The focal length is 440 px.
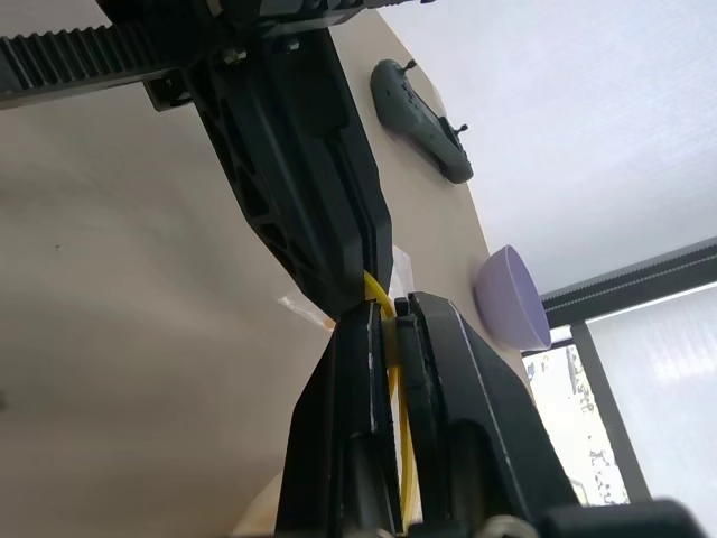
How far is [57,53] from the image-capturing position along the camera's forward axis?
0.275ft

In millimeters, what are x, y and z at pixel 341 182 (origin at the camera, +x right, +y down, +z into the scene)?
(-3, -21, 107)

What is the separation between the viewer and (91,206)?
14.1cm

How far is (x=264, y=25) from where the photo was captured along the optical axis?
88 millimetres

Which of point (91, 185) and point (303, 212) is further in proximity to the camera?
point (91, 185)

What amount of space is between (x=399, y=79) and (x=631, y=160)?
0.53 m

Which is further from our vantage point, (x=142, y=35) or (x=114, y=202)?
(x=114, y=202)

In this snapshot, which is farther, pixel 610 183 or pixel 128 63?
pixel 610 183

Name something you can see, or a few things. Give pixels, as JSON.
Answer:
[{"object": "yellow seal strip", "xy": [393, 371]}]

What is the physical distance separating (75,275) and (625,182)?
0.85 metres

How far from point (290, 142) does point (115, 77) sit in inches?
1.50

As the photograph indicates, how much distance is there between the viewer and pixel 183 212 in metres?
0.17

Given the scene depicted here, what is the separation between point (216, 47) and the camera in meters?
0.09

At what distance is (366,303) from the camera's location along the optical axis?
0.293 ft

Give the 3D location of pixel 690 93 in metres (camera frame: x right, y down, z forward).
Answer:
(0.553, -0.290, 0.721)

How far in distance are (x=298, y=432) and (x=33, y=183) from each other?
0.379ft

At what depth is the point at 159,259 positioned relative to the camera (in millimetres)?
157

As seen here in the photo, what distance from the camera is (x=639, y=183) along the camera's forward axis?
75.5 centimetres
